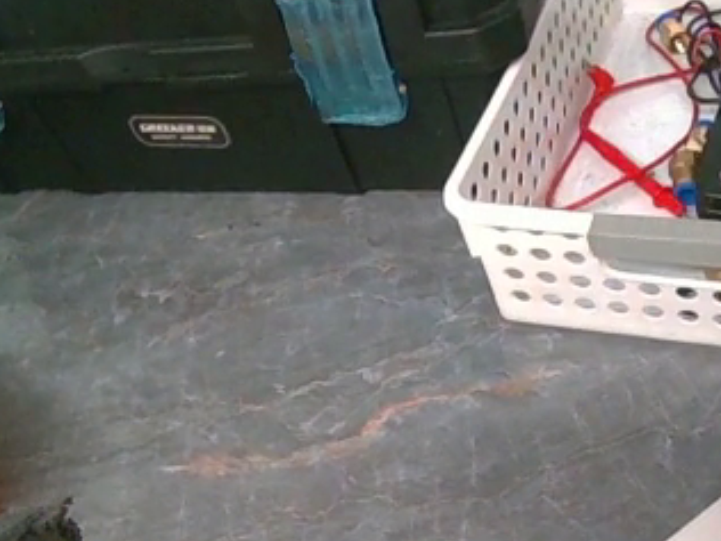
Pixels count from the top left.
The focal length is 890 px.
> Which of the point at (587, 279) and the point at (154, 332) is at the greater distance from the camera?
the point at (154, 332)
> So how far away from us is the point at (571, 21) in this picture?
465 mm
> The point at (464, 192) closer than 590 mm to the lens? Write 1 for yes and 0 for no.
1
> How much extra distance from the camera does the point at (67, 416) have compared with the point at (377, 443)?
67 mm
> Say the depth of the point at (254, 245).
496 mm
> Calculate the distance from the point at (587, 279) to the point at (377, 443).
113 mm
